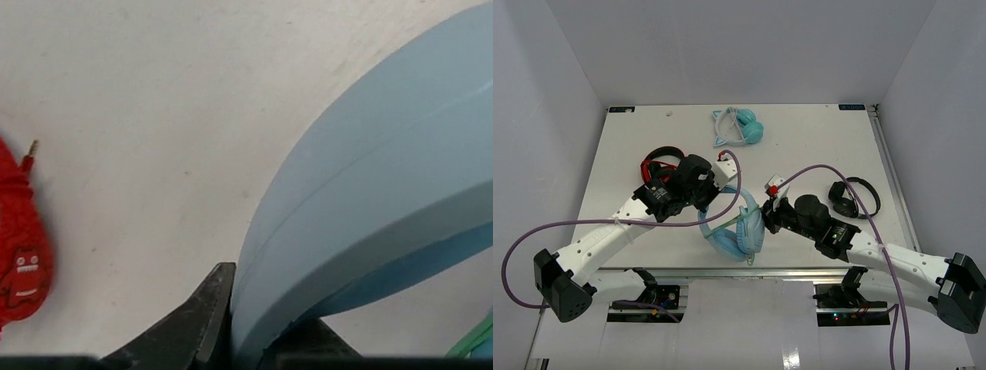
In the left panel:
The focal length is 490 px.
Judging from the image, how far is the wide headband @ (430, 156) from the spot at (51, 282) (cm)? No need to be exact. 34 centimetres
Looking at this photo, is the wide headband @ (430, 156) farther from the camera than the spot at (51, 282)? No
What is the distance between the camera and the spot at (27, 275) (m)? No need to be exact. 0.33 metres
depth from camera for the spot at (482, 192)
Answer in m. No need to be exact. 0.06 metres
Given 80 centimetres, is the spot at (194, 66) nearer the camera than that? Yes
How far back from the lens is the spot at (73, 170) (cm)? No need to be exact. 37 centimetres
